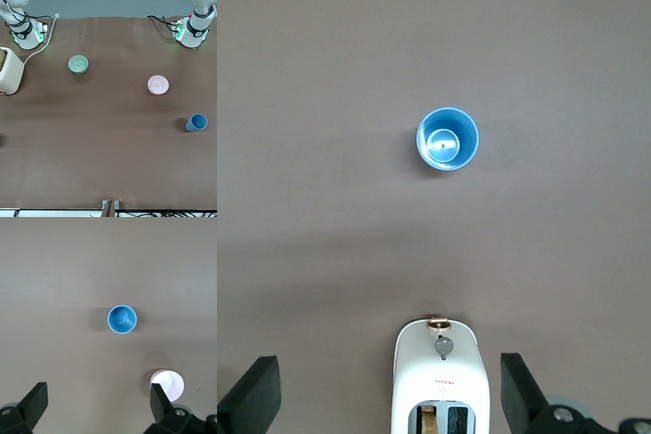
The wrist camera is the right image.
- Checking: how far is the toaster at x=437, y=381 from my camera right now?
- 488 millimeters.
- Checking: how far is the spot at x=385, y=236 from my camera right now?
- 622 millimeters.
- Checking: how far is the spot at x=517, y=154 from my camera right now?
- 613 millimeters.
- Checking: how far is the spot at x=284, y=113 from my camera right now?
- 593 millimeters.
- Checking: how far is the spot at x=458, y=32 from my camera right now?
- 588 millimeters.
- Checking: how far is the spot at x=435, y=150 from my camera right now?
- 604 millimeters.
